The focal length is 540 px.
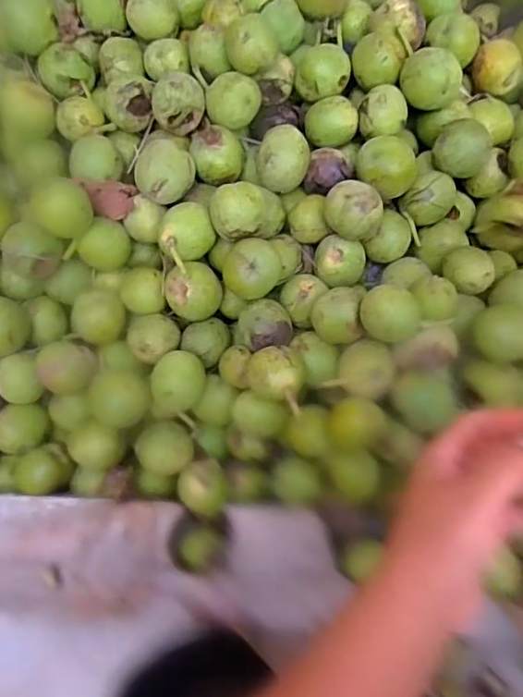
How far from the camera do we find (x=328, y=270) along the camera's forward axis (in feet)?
1.457

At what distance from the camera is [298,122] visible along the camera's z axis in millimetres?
481

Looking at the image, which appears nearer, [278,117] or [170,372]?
[170,372]

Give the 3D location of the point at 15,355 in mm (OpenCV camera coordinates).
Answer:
(-199, 6, 434)

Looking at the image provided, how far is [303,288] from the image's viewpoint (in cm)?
44.1

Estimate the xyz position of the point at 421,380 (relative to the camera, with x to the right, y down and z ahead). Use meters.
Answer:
(0.121, 0.024, 0.406)

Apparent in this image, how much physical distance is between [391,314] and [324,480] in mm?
150

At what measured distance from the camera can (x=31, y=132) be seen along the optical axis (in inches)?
17.21

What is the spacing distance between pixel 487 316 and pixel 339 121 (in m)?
0.203

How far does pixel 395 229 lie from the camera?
1.486ft

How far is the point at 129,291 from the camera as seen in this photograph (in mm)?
447

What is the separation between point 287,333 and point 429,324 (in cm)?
11.0

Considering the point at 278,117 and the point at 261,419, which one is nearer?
the point at 261,419

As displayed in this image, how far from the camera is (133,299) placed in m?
0.447

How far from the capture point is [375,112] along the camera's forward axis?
0.445 meters

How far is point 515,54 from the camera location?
1.533 feet

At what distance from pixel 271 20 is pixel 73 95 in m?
0.181

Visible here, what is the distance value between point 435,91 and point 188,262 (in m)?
0.242

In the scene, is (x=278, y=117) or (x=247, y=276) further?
(x=278, y=117)

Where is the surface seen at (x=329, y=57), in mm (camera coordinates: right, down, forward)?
(58, -248, 460)
